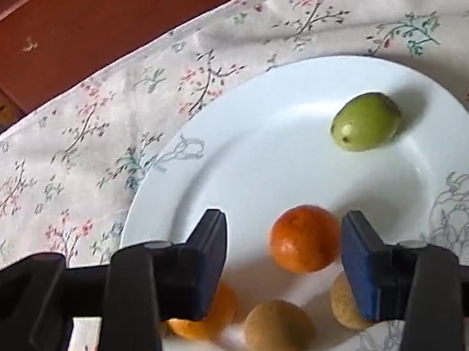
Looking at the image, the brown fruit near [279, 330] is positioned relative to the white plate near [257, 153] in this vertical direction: down.
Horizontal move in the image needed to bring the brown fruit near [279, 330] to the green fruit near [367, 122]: right.
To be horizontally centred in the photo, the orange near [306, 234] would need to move left.
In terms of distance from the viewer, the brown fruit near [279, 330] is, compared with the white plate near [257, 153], closer.
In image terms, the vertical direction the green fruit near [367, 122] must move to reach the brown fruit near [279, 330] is down.
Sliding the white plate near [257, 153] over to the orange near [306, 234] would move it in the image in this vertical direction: down.
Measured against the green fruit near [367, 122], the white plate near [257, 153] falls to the left in the image.
